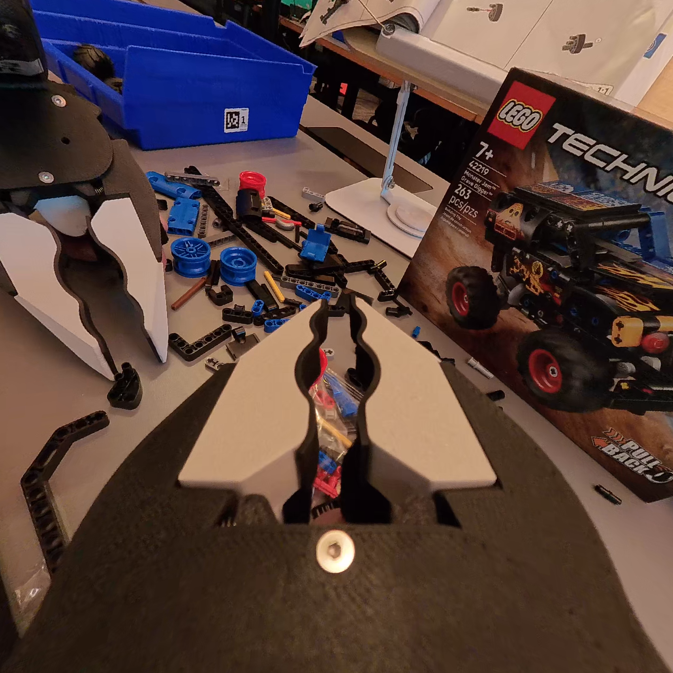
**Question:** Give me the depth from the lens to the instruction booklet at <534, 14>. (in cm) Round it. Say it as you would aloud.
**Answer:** twenty-eight centimetres

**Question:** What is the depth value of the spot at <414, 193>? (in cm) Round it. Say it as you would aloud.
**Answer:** fifty-two centimetres

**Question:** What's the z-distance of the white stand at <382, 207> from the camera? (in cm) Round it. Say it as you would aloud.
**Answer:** forty-five centimetres

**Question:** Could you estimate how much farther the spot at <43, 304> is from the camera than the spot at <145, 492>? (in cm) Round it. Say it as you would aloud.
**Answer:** eleven centimetres

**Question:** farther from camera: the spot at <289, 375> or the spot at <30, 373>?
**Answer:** the spot at <30, 373>

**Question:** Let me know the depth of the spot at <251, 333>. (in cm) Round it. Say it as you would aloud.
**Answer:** twenty-five centimetres

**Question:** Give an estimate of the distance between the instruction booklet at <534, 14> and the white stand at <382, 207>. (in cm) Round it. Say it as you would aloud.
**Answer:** twenty-three centimetres

